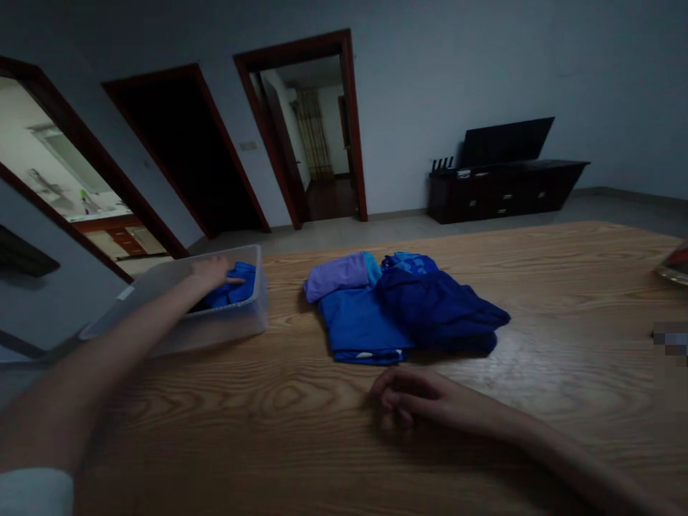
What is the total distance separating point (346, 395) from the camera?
33.6 cm

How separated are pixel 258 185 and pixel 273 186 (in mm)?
173

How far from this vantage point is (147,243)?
8.850 feet

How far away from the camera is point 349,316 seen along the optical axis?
44.7cm

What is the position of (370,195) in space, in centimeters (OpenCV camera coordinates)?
(29.9, -97.1, 260.2)

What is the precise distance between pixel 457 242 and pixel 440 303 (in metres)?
0.47

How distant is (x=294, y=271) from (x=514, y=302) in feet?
1.78

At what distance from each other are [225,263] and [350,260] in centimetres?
30.1

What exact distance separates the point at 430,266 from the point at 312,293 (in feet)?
0.99

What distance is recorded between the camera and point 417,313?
386 millimetres

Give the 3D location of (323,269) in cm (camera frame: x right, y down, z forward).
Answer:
(-5.4, 3.8, 54.9)

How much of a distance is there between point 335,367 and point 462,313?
24.3 centimetres

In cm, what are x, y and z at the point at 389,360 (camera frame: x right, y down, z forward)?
(7.3, 22.6, 37.6)

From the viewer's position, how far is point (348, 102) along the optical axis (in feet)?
6.44

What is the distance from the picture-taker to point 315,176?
5561 mm

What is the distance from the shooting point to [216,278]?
42.7cm

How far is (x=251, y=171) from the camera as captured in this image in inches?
89.80

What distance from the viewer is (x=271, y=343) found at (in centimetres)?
43.0
